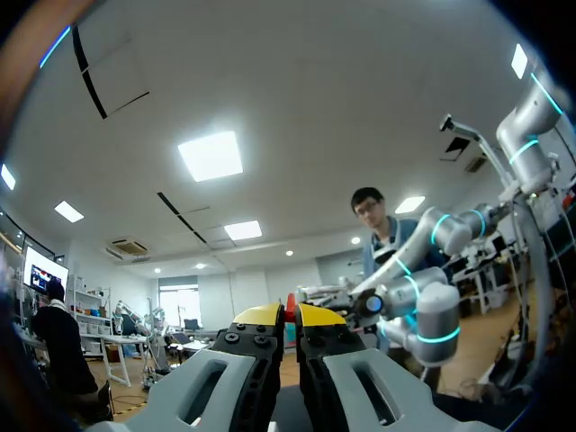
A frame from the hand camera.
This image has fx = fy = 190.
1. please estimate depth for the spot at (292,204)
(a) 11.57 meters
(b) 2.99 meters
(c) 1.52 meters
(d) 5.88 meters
(b) 2.99 meters
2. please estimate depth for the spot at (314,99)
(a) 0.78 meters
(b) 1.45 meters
(b) 1.45 meters
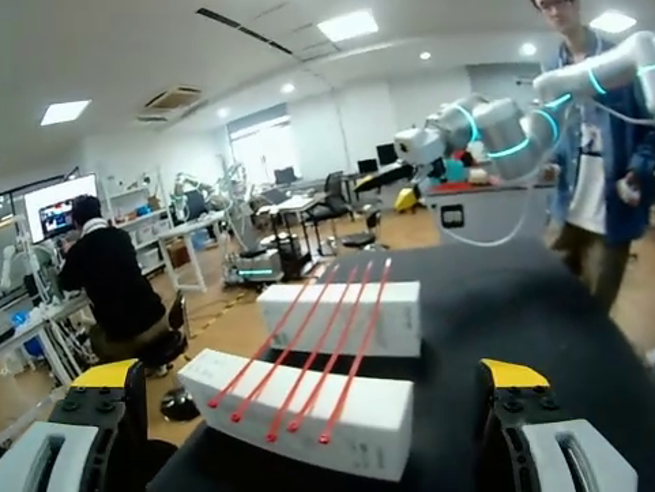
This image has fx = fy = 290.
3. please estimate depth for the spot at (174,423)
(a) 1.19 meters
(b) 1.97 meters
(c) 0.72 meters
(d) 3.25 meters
(a) 1.19 meters
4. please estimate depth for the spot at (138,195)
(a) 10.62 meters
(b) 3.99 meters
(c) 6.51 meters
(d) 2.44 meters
(b) 3.99 meters
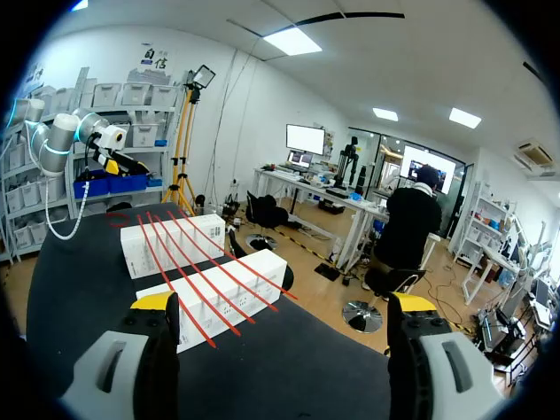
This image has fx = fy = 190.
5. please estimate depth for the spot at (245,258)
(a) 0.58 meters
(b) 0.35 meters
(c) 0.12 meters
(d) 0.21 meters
(b) 0.35 meters
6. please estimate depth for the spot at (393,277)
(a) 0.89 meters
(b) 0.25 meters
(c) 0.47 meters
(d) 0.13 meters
(a) 0.89 meters
